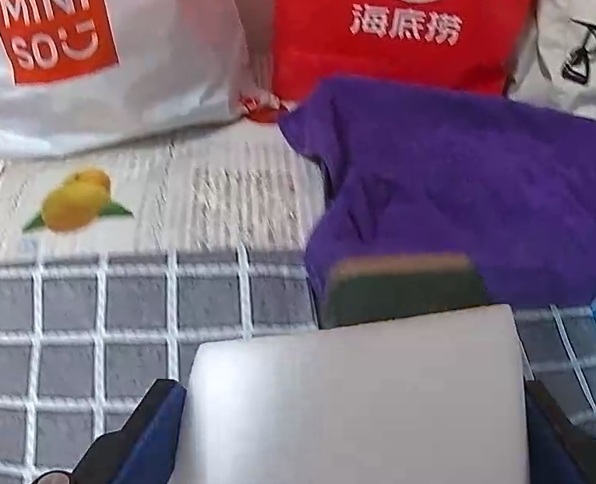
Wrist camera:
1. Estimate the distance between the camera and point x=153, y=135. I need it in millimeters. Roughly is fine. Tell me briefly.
Its depth is about 395 millimeters.
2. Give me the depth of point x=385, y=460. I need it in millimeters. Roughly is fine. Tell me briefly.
85 millimeters.
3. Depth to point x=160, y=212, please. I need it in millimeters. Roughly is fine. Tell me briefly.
Roughly 337 millimeters from the viewpoint.
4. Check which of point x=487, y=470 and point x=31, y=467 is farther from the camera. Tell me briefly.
Point x=31, y=467, by depth.
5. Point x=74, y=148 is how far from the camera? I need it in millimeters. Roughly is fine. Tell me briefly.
Looks like 362 millimeters.
